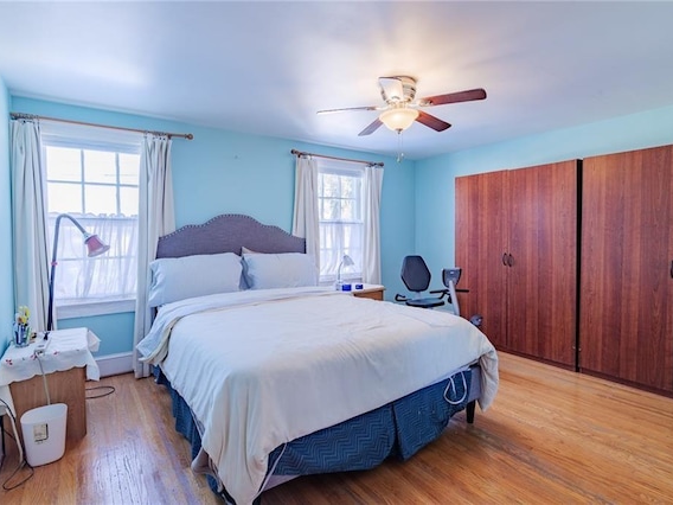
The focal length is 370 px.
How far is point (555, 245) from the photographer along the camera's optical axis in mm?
3630

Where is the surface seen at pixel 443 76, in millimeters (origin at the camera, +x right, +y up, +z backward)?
(752, 1237, -2597)

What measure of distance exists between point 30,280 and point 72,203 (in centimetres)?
72

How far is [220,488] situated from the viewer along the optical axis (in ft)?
5.45

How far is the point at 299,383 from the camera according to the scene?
5.32 ft

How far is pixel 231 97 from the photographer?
2947 mm

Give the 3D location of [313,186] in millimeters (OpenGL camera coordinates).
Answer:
(-279, 785, -4373)

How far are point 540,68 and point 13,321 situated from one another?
421 centimetres

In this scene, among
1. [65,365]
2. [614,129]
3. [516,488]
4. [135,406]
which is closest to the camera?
[516,488]

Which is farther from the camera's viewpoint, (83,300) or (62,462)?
(83,300)

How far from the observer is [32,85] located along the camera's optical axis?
2683 millimetres

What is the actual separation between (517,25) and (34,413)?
3469 millimetres

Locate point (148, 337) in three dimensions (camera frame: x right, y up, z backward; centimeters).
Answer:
(-138, -62, -266)

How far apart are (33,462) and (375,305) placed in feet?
7.56

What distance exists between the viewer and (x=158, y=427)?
2426 mm

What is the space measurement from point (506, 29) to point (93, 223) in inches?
134

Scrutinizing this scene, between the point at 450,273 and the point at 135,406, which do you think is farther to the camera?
the point at 450,273

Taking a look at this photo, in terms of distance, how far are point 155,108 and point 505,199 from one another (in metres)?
3.56

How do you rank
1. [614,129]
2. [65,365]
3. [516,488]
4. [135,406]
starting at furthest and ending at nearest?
1. [614,129]
2. [135,406]
3. [65,365]
4. [516,488]

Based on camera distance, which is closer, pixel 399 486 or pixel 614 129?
pixel 399 486

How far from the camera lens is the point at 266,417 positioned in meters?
1.49

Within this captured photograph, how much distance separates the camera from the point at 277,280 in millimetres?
3580

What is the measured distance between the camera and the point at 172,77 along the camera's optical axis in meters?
2.58
